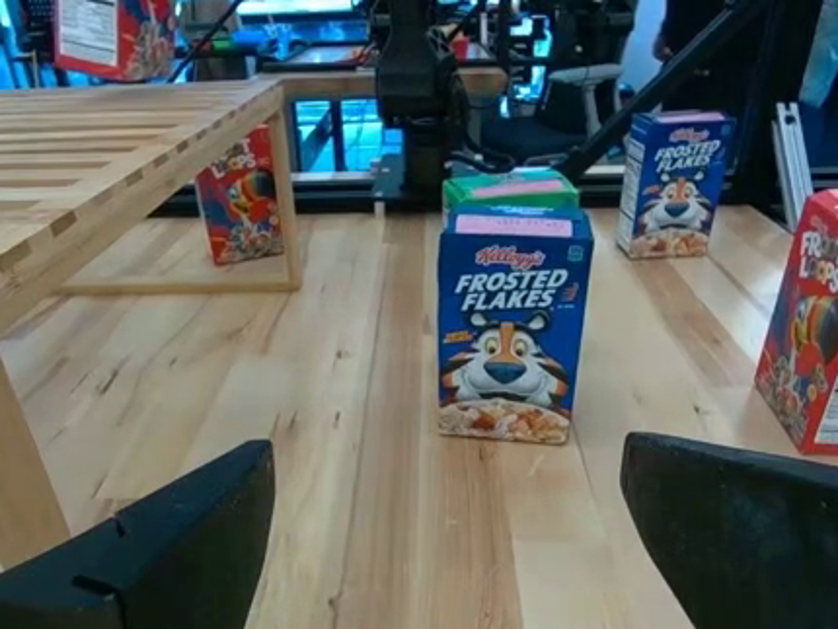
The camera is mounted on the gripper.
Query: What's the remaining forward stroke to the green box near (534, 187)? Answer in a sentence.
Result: Counting only the direction the gripper points, the green box near (534, 187) is ahead of the jaw tips by 0.279 meters.
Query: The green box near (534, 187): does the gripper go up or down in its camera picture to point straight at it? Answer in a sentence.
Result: To line up on the green box near (534, 187), the camera view shows the gripper should go up.
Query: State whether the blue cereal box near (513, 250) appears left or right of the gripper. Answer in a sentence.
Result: To center on the blue cereal box near (513, 250), the arm must translate right.
